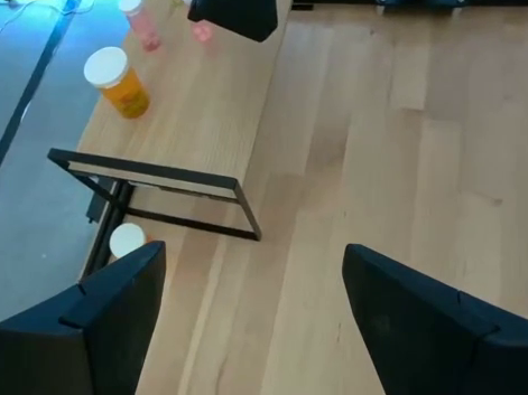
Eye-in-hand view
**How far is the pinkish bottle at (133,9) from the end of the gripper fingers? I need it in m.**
0.371 meters.

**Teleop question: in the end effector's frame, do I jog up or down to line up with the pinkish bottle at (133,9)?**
Up.

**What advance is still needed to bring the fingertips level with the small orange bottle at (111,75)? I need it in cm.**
27.8 centimeters.

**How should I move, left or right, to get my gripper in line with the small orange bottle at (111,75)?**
Left.

